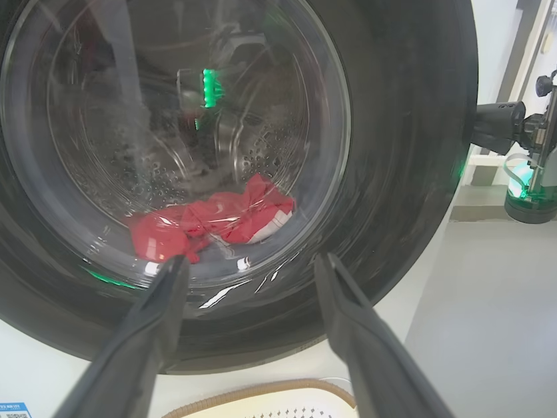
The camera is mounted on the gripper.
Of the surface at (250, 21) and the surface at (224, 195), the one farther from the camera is the surface at (224, 195).
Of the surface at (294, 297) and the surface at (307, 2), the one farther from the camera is the surface at (294, 297).
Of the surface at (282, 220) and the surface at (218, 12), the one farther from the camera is the surface at (282, 220).
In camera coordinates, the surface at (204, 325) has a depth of 0.331 m.
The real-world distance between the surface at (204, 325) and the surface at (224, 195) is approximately 0.147 m.
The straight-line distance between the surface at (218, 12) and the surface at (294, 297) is 0.268 m.
